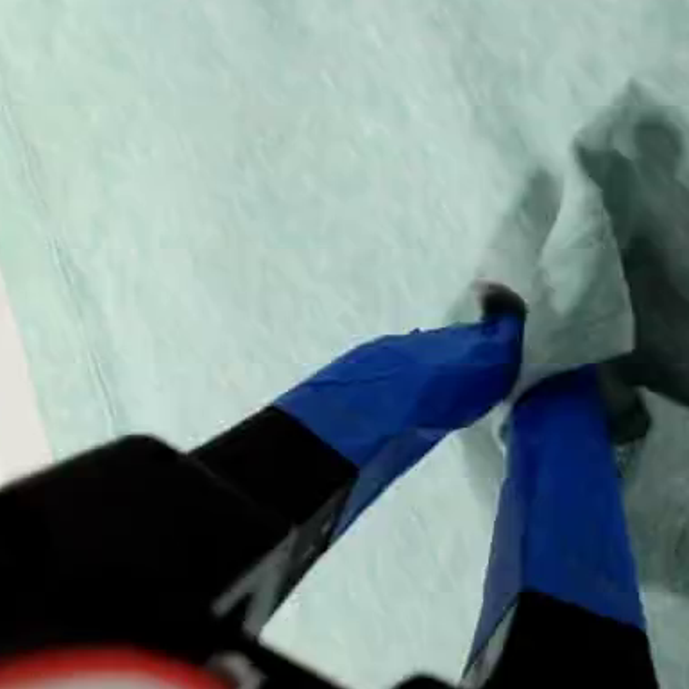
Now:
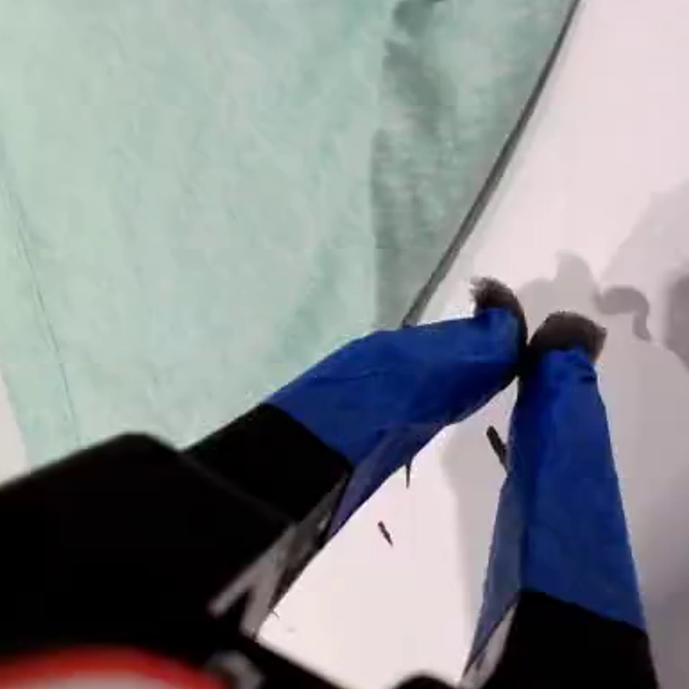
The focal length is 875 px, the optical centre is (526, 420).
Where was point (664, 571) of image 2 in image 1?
out of view
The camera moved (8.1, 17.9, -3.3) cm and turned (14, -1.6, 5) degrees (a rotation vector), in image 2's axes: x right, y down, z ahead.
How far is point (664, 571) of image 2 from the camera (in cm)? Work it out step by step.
Match in image 1: out of view, so can't triangulate
Depth by eye ≈ 20.1 cm
